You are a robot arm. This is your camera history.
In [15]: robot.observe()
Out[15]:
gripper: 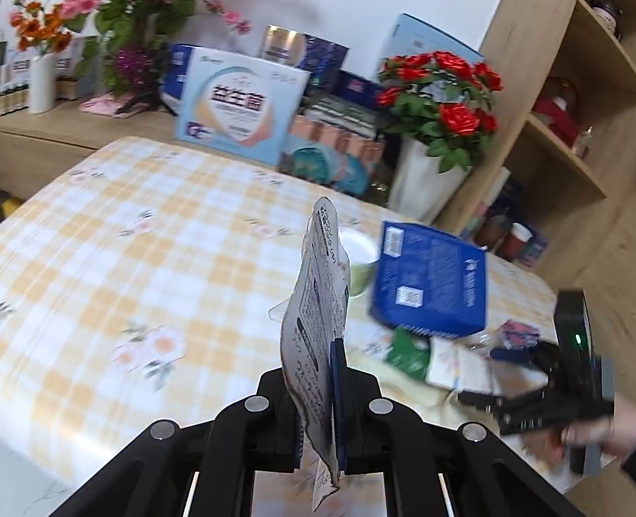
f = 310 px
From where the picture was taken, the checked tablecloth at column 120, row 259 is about 0.288 meters away.
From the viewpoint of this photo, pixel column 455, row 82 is 0.483 meters away.
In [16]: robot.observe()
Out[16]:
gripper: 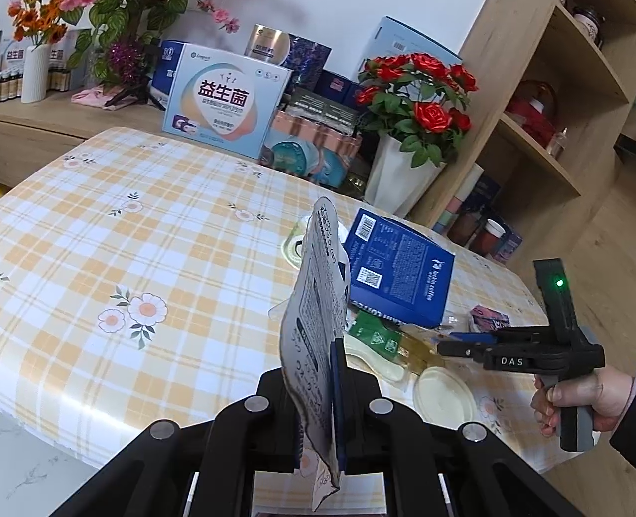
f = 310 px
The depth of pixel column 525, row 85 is 0.723 meters.
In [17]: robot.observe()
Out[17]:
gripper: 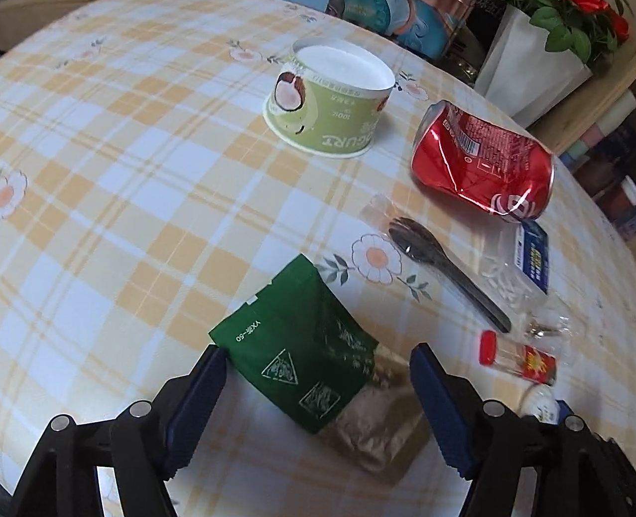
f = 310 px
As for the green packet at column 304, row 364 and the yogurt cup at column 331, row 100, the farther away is the yogurt cup.
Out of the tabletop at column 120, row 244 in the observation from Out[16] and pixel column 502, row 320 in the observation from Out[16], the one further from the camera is pixel column 502, row 320 in the observation from Out[16].
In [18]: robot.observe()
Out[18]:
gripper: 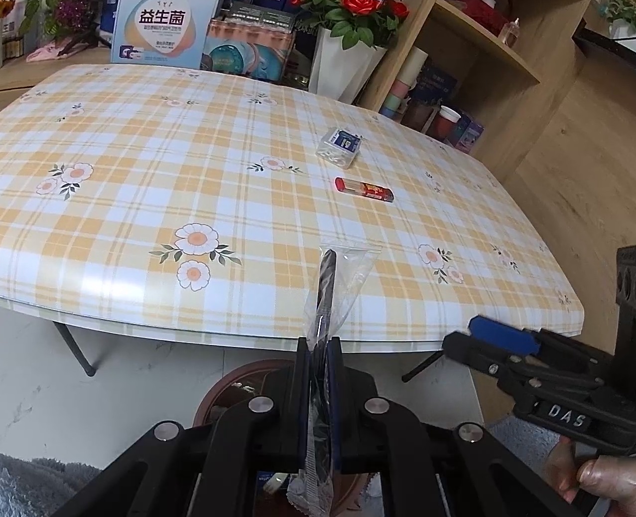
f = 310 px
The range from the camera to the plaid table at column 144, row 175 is 0.280 meters.
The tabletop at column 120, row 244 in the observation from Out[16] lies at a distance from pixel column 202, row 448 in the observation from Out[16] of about 0.316 meters.
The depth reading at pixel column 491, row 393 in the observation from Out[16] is 0.355 meters.
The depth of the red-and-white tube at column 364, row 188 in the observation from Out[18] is 0.392 meters.
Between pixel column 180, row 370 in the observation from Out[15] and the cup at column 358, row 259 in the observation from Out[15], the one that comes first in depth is pixel column 180, row 370 in the observation from Out[15].
